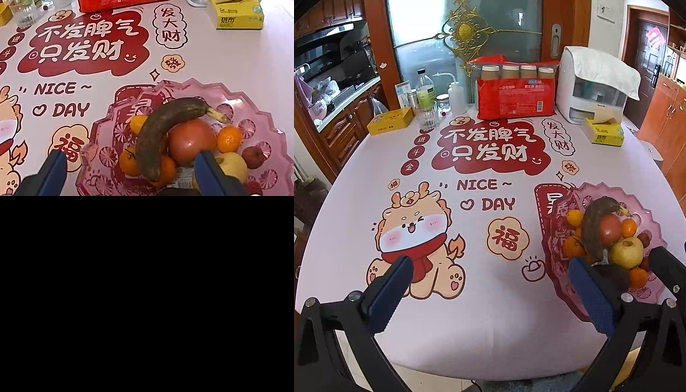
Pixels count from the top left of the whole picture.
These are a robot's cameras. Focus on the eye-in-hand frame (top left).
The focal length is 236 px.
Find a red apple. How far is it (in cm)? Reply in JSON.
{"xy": [191, 140], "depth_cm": 29.6}
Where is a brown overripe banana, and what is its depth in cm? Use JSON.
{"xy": [157, 134], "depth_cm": 28.3}
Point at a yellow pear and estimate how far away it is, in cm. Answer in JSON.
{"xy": [236, 167], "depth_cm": 25.4}
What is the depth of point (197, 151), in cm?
29.0
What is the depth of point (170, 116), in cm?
29.5
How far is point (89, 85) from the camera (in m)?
0.466
